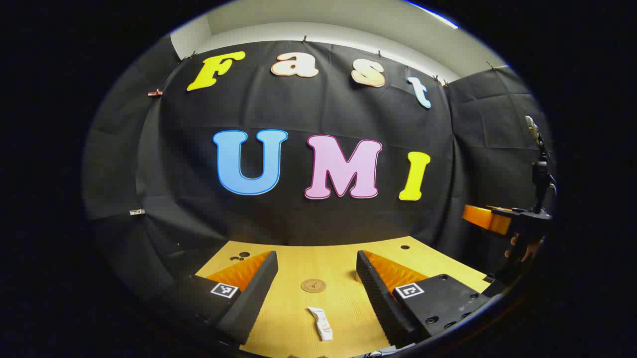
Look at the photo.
Compute the norm of the vector from point (267, 161) to point (347, 225).
1: 50.8 cm
2: 88.6 cm
1
Compute the depth difference, point (347, 225) minus point (414, 290).
1: 34.0 cm
2: 99.1 cm
3: 69.4 cm
4: 48.6 cm
3
Distance of point (347, 224) relative to point (414, 290)?
1: 38.9 cm
2: 71.3 cm
2
How far back from the lens is point (231, 106)?
1: 102.6 cm
2: 56.4 cm
2
Point (267, 161) — depth?
1: 7.3 cm
2: 64.0 cm
3: 15.0 cm
4: 31.0 cm
2
Compute the depth of point (285, 101) in camera coordinates.
1: 28.1 cm
2: 61.0 cm
2
dist point (331, 133) to point (285, 101)?
1: 26.7 cm
2: 17.1 cm
1
